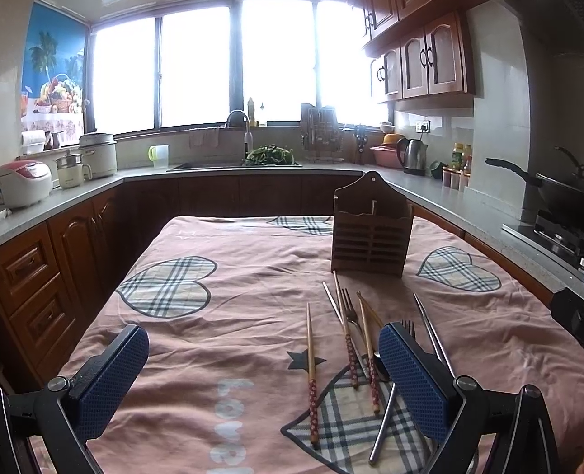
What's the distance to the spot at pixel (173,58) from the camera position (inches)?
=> approx. 72.9 in
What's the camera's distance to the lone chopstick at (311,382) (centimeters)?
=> approx. 27.1 cm
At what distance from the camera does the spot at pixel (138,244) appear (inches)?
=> approx. 62.8 in
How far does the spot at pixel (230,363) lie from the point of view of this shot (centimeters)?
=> approx. 29.0 cm
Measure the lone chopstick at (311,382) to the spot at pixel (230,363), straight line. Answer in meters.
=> approx. 0.094 m
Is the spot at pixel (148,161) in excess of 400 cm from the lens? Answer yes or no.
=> no
